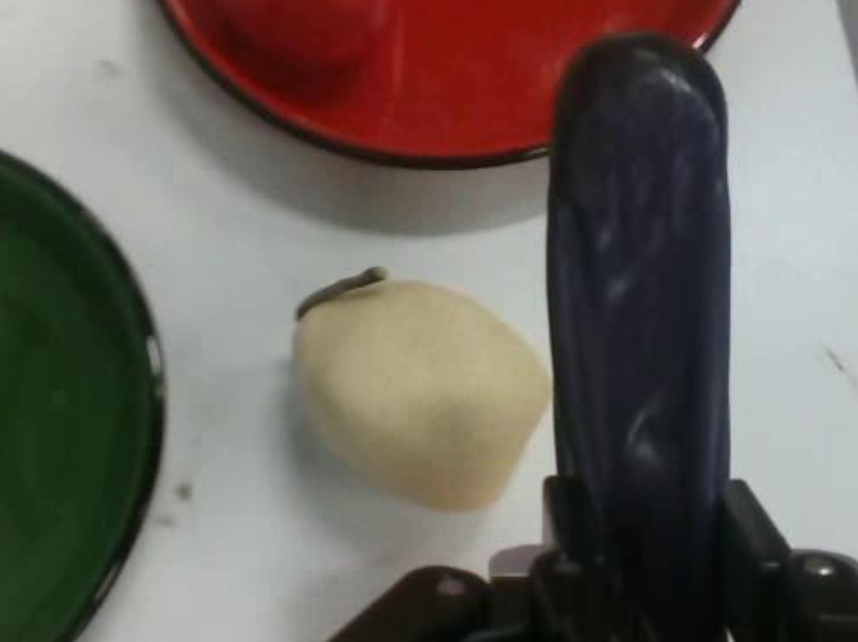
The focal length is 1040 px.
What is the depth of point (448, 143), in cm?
40.3
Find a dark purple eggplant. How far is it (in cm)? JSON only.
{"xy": [640, 331], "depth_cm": 17.1}
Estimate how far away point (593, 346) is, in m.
0.172
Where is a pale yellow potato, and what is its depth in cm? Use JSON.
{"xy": [422, 391], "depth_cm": 32.1}
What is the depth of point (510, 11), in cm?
42.2
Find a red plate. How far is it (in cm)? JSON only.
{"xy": [514, 74], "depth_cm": 41.2}
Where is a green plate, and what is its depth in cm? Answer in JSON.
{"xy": [28, 453], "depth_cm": 37.5}
